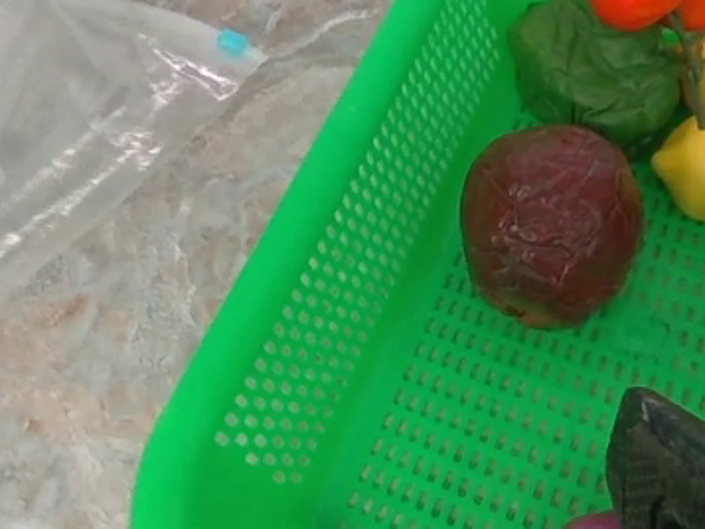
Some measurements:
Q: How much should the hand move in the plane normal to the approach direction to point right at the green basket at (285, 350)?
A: right by 0.001 m and down by 0.124 m
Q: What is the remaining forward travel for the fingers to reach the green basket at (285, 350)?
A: about 0.161 m
